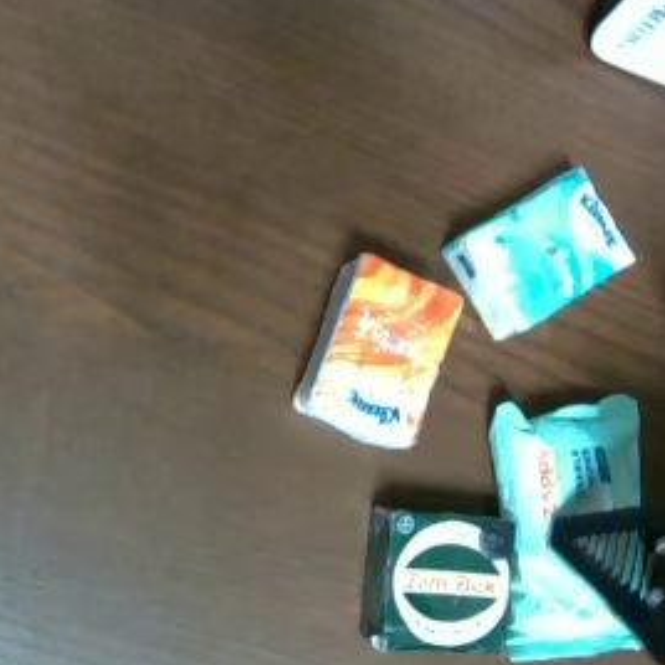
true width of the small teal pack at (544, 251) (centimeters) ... 5
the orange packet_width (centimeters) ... 5
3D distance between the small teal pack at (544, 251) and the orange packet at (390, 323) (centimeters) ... 8
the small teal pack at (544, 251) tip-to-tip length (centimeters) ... 8
